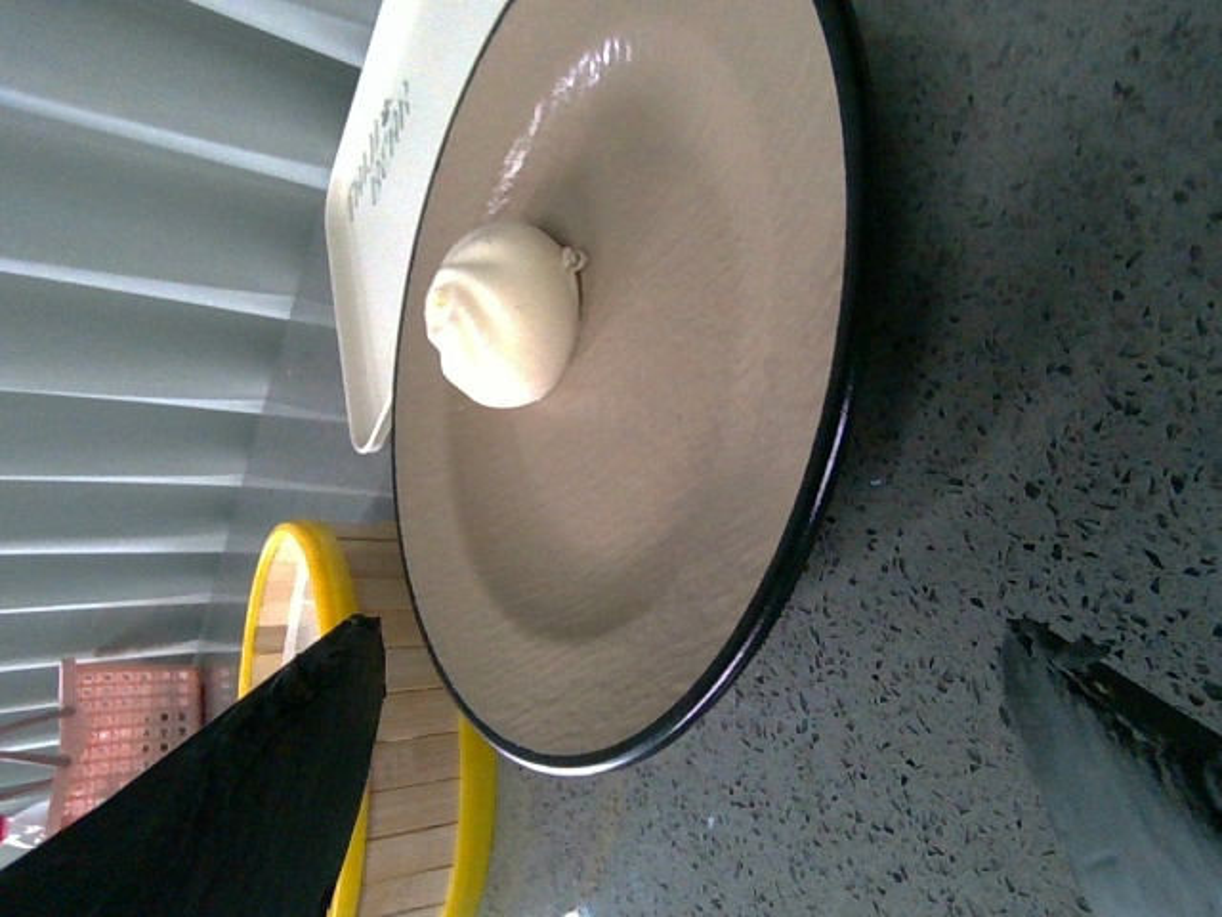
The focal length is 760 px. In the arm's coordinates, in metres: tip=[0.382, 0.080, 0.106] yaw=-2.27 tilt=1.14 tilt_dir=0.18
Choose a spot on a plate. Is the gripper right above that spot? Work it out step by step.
Plate: pixel (608, 535)
Spot straight below the gripper: (1008, 617)
Offset right in the image ≈ -0.103 m
Offset up in the image ≈ 0.014 m
Image right, in the arm's axes = (cos(yaw), sin(yaw)) = (cos(-2.27), sin(-2.27)) = (-0.644, -0.765)
Image up, in the arm's axes = (-sin(yaw), cos(yaw)) = (0.765, -0.644)
Move = offset right * image right + offset up * image up = -0.103 * (-0.644, -0.765) + 0.014 * (0.765, -0.644) = (0.077, 0.070) m
Goal = tip + move = (0.382, 0.080) + (0.077, 0.070) = (0.459, 0.150) m
Distance to move = sqrt(0.077^2 + 0.070^2) = 0.104 m
Lined up (within 0.02 m)? 0.104 >= 0.02, so no
